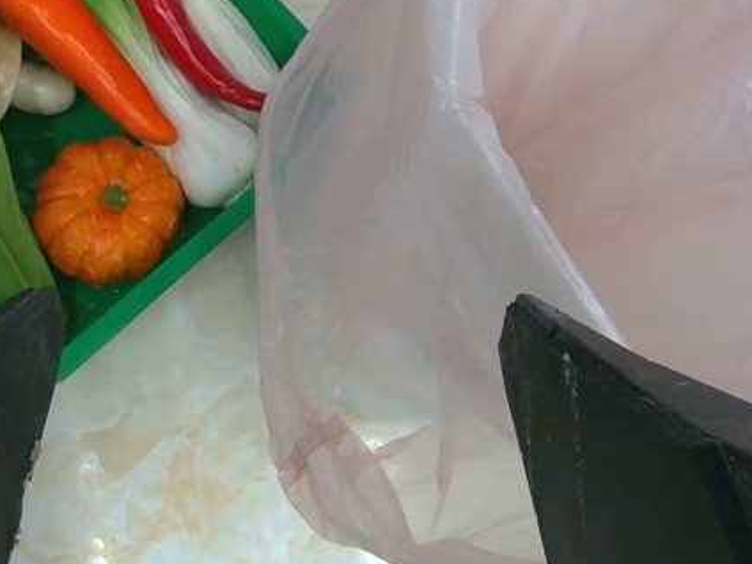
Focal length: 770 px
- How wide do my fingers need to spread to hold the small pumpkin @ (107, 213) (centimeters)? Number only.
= 7.3
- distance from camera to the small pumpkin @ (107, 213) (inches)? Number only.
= 15.4
